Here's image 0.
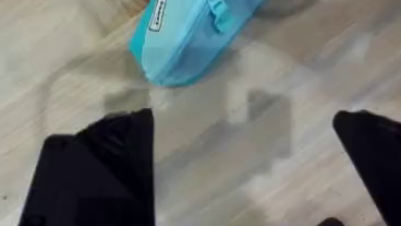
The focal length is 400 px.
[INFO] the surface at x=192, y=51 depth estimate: 32.8 cm
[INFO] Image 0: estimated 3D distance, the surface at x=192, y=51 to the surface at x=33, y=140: 19.3 cm
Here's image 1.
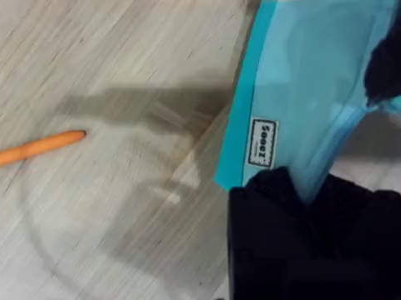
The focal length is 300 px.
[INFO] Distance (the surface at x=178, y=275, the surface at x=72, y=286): 8.3 cm
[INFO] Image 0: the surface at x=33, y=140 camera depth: 39.1 cm
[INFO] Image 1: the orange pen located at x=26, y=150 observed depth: 23.4 cm
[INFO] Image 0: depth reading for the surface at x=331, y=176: 43.7 cm
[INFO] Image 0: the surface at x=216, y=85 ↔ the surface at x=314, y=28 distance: 11.8 cm
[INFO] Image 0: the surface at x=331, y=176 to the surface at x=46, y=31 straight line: 33.1 cm
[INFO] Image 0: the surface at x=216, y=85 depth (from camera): 41.4 cm
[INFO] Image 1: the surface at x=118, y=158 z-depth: 24.6 cm
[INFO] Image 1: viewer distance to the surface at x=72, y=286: 24.9 cm
